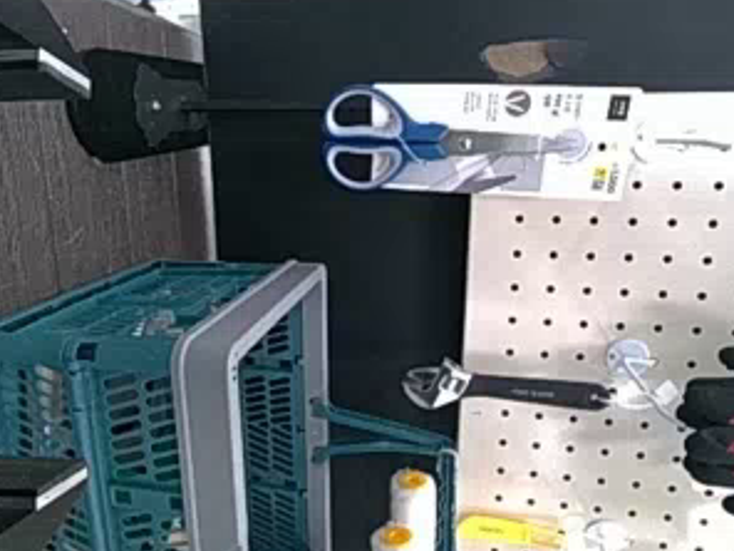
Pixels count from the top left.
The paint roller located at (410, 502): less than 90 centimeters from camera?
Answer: Yes
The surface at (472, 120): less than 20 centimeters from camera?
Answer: No
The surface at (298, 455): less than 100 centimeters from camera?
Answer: Yes
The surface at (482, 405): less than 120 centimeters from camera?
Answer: Yes
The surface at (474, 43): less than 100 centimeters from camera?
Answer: Yes
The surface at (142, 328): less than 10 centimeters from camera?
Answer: No
